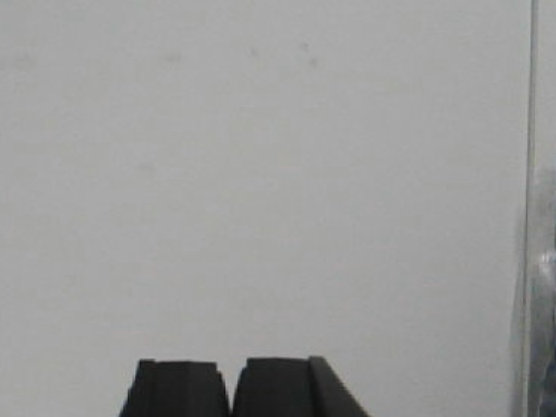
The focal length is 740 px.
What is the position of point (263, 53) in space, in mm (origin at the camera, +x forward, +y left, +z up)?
(802, 16, 168)

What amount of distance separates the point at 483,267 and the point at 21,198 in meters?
0.502

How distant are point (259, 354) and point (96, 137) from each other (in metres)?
0.294

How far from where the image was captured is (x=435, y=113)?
0.809 metres

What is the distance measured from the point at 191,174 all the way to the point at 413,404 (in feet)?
1.129

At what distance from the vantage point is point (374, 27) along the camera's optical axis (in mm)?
806

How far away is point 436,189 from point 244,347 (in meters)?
0.267

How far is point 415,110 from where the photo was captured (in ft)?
2.652

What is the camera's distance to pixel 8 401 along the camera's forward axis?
2.594 feet

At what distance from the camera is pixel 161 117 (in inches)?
31.41

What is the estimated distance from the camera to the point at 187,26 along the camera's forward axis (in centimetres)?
79.8

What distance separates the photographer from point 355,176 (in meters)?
0.806

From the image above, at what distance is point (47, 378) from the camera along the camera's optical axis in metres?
0.792

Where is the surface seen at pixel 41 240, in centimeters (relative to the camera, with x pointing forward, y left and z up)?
(79.2, 25.7, -3.5)

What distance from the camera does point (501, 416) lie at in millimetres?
813

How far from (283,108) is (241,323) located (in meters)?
0.237

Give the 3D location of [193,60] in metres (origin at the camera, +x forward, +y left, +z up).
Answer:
(0.799, 0.092, 0.160)

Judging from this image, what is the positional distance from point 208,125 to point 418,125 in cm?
22.5
